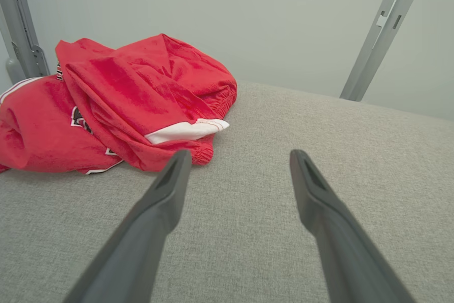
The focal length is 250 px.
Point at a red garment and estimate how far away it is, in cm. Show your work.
Position in the image: (141, 87)
Endpoints: (0, 107), (235, 100)
Size in the image = sqrt((235 - 0)^2 + (107 - 100)^2) = 235 px
Actual size ≈ 25.8 cm
Distance = focal length * actual size / size in the image = 250 * 25.8 / 235 = 27.4 cm
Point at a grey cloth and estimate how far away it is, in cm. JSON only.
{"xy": [445, 191], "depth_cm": 29.2}
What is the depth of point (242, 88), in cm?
44.1
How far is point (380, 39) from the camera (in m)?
0.681
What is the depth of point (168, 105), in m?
0.257
